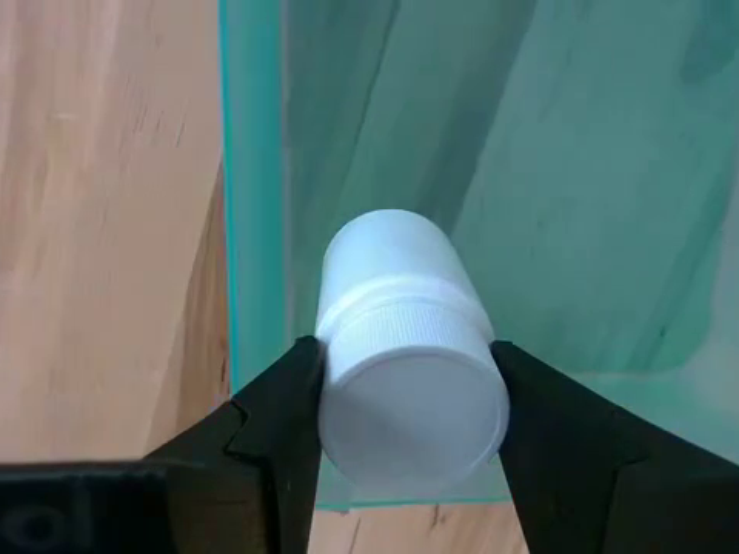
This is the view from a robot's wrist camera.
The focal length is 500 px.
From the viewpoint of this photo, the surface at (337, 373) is 88 mm away.
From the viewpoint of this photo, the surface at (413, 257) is 114 mm away.
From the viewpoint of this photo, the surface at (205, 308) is 191 mm away.
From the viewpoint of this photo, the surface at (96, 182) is 179 mm away.
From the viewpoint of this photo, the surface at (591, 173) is 188 mm away.
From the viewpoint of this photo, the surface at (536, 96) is 181 mm away.
